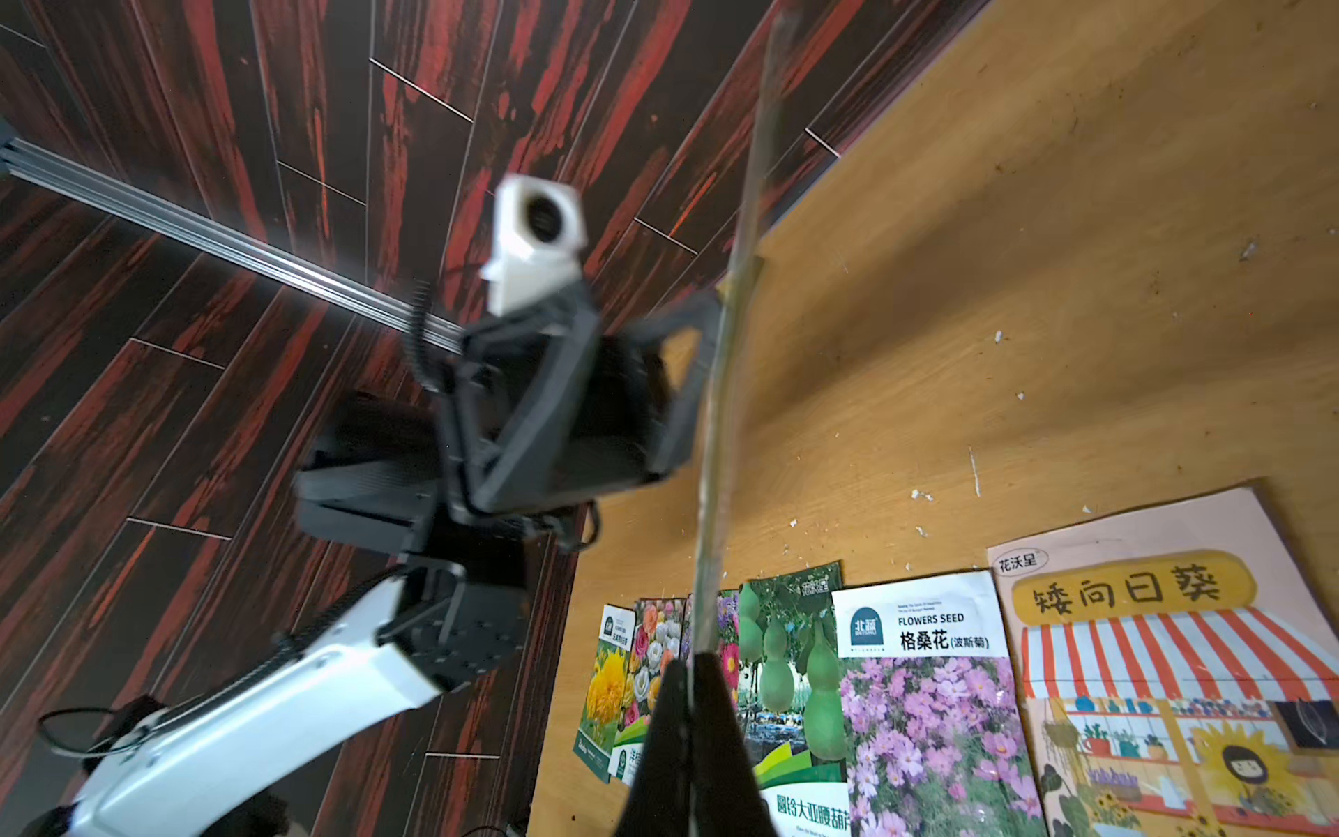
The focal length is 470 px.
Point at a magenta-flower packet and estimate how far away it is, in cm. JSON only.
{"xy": [936, 765], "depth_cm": 25.6}
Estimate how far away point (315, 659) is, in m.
0.254
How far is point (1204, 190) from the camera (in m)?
0.241
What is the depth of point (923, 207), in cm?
40.5
